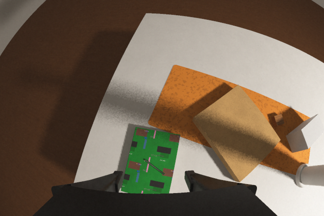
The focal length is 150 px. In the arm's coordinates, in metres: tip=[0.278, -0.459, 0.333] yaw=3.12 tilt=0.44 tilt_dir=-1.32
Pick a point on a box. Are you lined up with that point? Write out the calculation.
Box: pixel (237, 132)
Going straight down, the gripper lands at: (167, 169)
Error right in the picture ≈ 0.212 m
Error up in the picture ≈ 0.090 m
Picture right, in the arm's axes = (cos(yaw), sin(yaw)) = (cos(3.12), sin(3.12)) = (-1.000, 0.022)
Picture up, in the arm's axes = (-sin(yaw), cos(yaw)) = (-0.022, -1.000)
Move = error right × picture right + error up × picture up = 0.212 × (-1.000, 0.022) + 0.090 × (-0.022, -1.000) = (-0.214, -0.085) m
Goal = tip + move = (0.278, -0.459) + (-0.214, -0.085) = (0.064, -0.544) m
Length of the move = √((-0.214)² + (-0.085)²) = 0.230 m
Lined up (within 0.02 m)? 0.230 ≥ 0.02, so no
